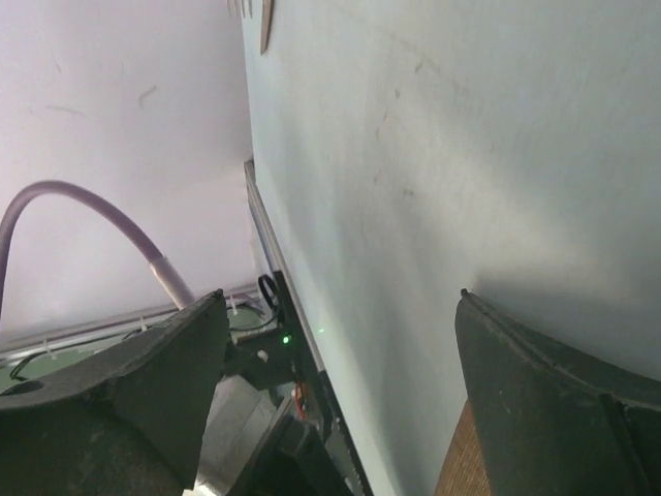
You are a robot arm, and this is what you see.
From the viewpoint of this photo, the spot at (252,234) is 77.7 centimetres away.
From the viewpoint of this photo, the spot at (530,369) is 8.9 centimetres away.
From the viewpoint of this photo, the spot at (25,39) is 48.3 centimetres away.
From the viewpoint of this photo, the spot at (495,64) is 11.4 centimetres away.
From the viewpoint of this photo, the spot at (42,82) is 51.7 centimetres away.
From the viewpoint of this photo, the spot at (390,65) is 16.9 centimetres away.
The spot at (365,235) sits 23.5 centimetres from the camera.
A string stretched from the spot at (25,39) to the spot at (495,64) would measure 55.1 centimetres.
